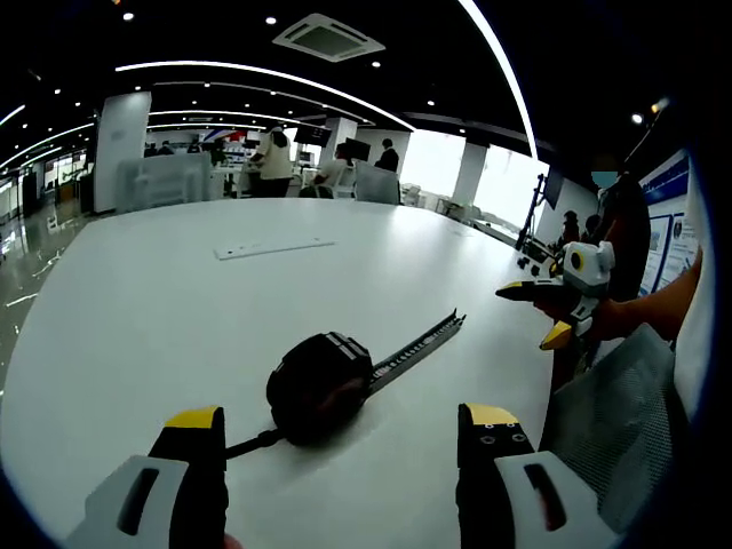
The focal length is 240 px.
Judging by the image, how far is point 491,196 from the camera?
451.2cm

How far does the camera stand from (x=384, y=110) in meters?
4.665

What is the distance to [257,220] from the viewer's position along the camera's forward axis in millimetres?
641

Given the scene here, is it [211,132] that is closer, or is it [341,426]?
[341,426]

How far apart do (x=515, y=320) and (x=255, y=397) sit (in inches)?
19.36

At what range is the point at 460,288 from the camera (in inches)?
19.65

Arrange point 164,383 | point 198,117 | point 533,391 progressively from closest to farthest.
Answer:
point 164,383 < point 533,391 < point 198,117

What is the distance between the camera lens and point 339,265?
468 millimetres

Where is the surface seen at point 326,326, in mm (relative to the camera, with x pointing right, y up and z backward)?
(-33, -46, -303)

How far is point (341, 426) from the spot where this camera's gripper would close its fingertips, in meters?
0.094

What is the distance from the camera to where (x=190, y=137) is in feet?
14.336

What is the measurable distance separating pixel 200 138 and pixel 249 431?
718.9cm

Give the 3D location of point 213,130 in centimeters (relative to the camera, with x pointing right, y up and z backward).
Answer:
(-373.9, 428.9, -466.9)

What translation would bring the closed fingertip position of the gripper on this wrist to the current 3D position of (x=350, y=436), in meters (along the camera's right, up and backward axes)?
(-0.005, -0.066, -0.065)

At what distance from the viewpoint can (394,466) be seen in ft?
0.523

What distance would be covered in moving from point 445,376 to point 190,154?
1.169 metres

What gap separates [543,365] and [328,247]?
19.83 inches

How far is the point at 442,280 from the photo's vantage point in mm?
514

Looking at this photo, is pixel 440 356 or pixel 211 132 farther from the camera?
pixel 211 132

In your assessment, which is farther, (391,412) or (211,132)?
(211,132)

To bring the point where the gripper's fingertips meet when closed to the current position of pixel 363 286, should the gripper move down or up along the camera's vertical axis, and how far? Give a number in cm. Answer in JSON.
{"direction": "up", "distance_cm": 6.5}

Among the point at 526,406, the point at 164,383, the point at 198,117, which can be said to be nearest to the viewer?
the point at 164,383

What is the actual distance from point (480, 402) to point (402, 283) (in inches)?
10.87

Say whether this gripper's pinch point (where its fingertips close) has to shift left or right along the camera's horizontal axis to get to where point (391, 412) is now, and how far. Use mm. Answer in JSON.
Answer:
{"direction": "right", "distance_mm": 34}

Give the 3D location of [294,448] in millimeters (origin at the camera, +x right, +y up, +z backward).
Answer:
(-46, -127, -159)

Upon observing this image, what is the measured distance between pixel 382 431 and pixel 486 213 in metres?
5.585

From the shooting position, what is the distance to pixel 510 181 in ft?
13.481
